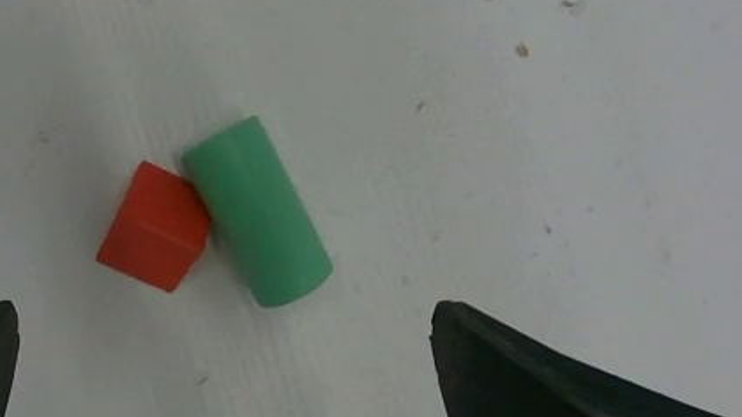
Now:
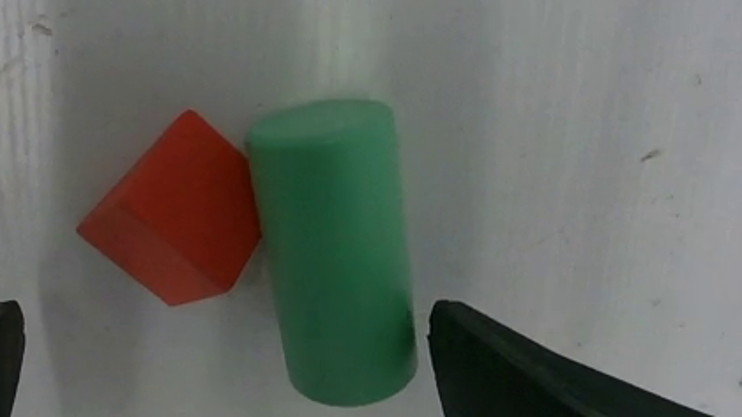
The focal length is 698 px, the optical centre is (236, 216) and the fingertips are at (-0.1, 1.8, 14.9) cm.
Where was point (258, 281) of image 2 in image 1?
[220, 256]
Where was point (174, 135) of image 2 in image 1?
[139, 178]
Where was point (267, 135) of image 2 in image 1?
[195, 152]
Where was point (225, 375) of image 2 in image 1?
[222, 332]
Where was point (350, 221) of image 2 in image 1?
[258, 182]
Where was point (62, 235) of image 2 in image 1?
[88, 267]
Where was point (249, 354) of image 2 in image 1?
[232, 310]
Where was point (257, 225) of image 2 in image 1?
[207, 215]
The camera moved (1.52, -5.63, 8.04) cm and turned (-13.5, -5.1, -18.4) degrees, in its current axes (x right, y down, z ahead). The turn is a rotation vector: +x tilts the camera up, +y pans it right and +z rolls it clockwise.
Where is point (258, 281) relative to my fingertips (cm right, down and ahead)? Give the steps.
In image 1: (220, 256)
Lens distortion: small
Corrected for the turn = (220, 256) rotated by (13.5, 5.1, 18.4) degrees = (296, 96)
Shift in y = 96 - 281 = -185 px
Pixels from centre = 96 - 216 = -120 px
Depth = (focal length * move down - pixels from centre * move ahead) / shift = (698 * (-5.63) - (-120) * 8.04) / (-185) = (-3929.74 - (-964.8)) / (-185) = -2964.94 / (-185) = 16.0 cm
Right of the camera = (x - centre x) * depth / focal length = (258 - 236) * 16.0 / 698 = 0.5 cm
Down from the camera = (y - centre y) * depth / focal length = (281 - 216) * 16.0 / 698 = 1.5 cm
Offset = (right, down, depth) - fingertips = (0.5, 1.5, 16.0) - (-0.1, 1.8, 14.9) = (0.6, -0.3, 1.1) cm
If I closed now, would that point be between the fingertips? maybe
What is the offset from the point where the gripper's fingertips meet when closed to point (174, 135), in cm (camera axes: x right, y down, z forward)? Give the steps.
In image 1: (139, 178)
Lens distortion: small
Corrected for the turn = (139, 178) rotated by (13.5, 5.1, 18.4) degrees = (242, -9)
Shift in y = -9 - 135 = -144 px
Pixels from centre = -9 - 216 = -225 px
Depth = (focal length * move down - pixels from centre * move ahead) / shift = (698 * (-5.63) - (-225) * 8.04) / (-144) = (-3929.74 - (-1809)) / (-144) = -2120.74 / (-144) = 14.7 cm
Right of the camera = (x - centre x) * depth / focal length = (174 - 236) * 14.7 / 698 = -1.3 cm
Down from the camera = (y - centre y) * depth / focal length = (135 - 216) * 14.7 / 698 = -1.7 cm
Offset = (right, down, depth) - fingertips = (-1.3, -1.7, 14.7) - (-0.1, 1.8, 14.9) = (-1.2, -3.5, -0.2) cm
If I closed now, would that point be between the fingertips? no
